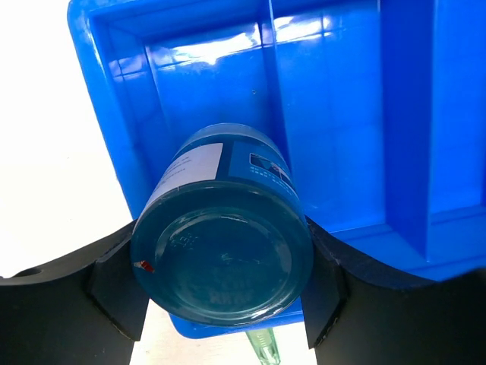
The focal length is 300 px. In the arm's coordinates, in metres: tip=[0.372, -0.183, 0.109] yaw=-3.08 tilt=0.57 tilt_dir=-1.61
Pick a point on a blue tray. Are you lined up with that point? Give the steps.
Blue tray: at (367, 89)
Going straight down, the gripper lands at: (226, 218)
Offset right in the picture ≈ 0.106 m
Offset up in the picture ≈ 0.062 m
Picture right, in the arm's axes = (cos(yaw), sin(yaw)) = (cos(-3.08), sin(-3.08)) = (-0.998, -0.062)
Picture up, in the arm's axes = (-sin(yaw), cos(yaw)) = (0.062, -0.998)
Move = offset right × picture right + offset up × picture up = 0.106 × (-0.998, -0.062) + 0.062 × (0.062, -0.998) = (-0.102, -0.068) m
Target = tip + move = (0.372, -0.183) + (-0.102, -0.068) = (0.270, -0.251) m
Distance to move = √((-0.102)² + (-0.068)²) = 0.123 m
Lined up (within 0.02 m)? 0.123 ≥ 0.02, so no
